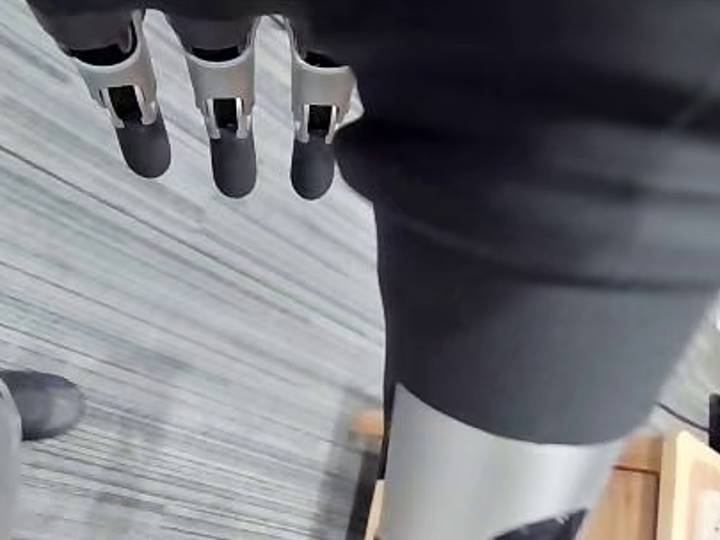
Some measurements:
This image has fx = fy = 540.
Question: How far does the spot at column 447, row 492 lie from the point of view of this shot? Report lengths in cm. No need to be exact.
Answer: 7 cm.

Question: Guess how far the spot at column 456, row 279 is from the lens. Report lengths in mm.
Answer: 63 mm.

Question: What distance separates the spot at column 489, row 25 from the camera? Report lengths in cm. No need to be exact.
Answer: 5 cm.

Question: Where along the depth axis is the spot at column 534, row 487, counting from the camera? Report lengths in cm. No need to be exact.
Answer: 7 cm.

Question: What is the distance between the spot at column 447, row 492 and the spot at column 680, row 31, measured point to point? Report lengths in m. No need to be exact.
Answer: 0.06 m.

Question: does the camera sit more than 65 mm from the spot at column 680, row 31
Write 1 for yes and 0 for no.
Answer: 0

